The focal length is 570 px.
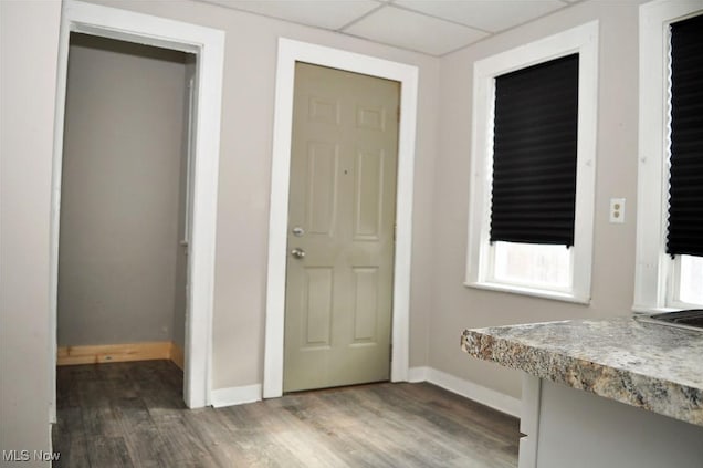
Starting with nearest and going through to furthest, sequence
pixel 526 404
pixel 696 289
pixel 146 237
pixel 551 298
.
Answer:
pixel 526 404 → pixel 696 289 → pixel 551 298 → pixel 146 237

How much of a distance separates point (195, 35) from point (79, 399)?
227 cm

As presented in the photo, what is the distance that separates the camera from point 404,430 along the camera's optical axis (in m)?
3.08

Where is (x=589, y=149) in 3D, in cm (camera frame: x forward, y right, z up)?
(305, 127, 45)

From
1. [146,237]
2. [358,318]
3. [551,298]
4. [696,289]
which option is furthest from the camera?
[146,237]

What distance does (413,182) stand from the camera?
13.4 ft

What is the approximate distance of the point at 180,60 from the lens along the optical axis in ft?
15.8

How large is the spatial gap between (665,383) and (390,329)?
10.7ft

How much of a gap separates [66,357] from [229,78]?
253 centimetres

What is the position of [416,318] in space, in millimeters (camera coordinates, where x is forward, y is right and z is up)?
(4120, 465, -603)

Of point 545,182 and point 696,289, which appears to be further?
point 545,182

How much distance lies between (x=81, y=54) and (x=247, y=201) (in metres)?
2.07

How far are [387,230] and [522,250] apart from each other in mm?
942

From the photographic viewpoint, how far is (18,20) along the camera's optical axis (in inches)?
80.9

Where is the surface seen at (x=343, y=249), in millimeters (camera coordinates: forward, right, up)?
(3859, -56, -104)

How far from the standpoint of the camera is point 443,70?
413 cm

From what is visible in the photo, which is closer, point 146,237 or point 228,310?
point 228,310

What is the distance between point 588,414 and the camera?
1.06 metres

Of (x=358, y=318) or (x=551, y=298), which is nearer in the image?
(x=551, y=298)

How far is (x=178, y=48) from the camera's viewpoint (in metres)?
3.38

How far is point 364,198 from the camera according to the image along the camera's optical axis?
393 centimetres

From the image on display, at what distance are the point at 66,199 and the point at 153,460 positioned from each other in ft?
8.47

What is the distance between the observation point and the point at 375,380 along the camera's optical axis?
4.00 metres
